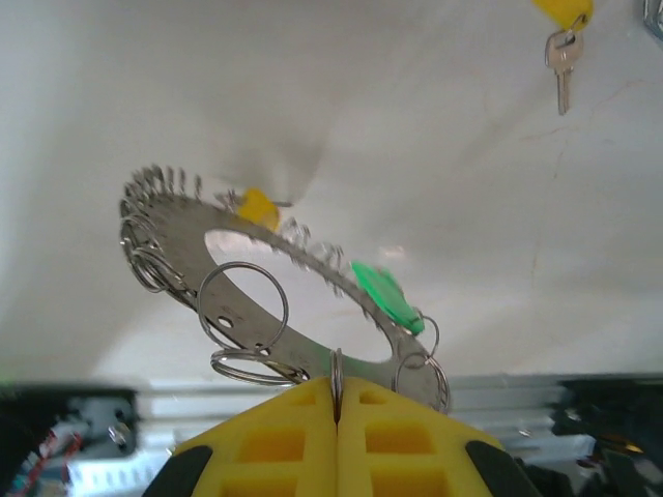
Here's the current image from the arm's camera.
Operator: please estimate depth for the spot at [66, 35]
A rough figure will do. Answer in a sentence.
Robot: The range from the camera to the spot at [66, 35] is 21 cm.
Operator: distance camera the spot at [166, 79]
A rough figure will do. Answer in a sentence.
Robot: Along the camera's viewing axis, the spot at [166, 79] is 23 cm out.
Operator: Distance from the spot at [55, 338] to the spot at [256, 18]? A rough figure will do. Answer in a sentence.
Robot: In the real scene, the spot at [256, 18] and the spot at [55, 338] are separated by 26 cm, point to point.
Operator: Guess how far the spot at [110, 351] is from the lens. A rough figure will do. Answer in a sentence.
Robot: In this image, the depth of the spot at [110, 351] is roughly 30 cm.
Operator: depth from camera for the spot at [256, 18]
A rough figure will do. Answer in a sentence.
Robot: The distance between the lens and the spot at [256, 18] is 23 cm.
Operator: The spot at [646, 381] to the spot at [166, 79], how far? A rough figure will do. Answer in a sentence.
Robot: In the real scene, the spot at [646, 381] and the spot at [166, 79] are separated by 54 cm, point to point.
